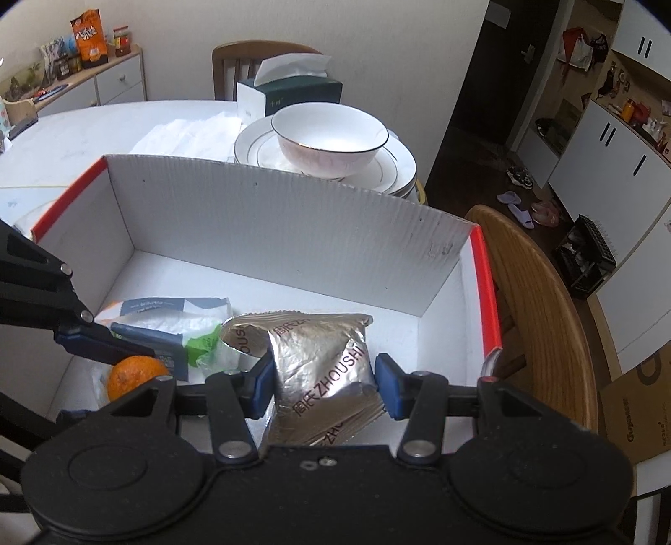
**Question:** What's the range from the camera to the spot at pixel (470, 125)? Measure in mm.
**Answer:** The camera is separated from the spot at pixel (470, 125) by 2346mm.

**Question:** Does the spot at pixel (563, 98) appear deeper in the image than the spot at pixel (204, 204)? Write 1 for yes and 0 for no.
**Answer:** 1

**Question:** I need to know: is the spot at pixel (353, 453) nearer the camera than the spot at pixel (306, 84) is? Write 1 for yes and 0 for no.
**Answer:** 1

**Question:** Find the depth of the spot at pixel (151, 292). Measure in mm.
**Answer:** The depth of the spot at pixel (151, 292) is 235mm.

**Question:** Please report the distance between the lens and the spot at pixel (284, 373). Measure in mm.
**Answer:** In camera coordinates, the spot at pixel (284, 373) has a depth of 130mm.

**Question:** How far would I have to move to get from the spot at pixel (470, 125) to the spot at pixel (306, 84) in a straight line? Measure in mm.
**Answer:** Between the spot at pixel (470, 125) and the spot at pixel (306, 84), the distance is 2630mm.

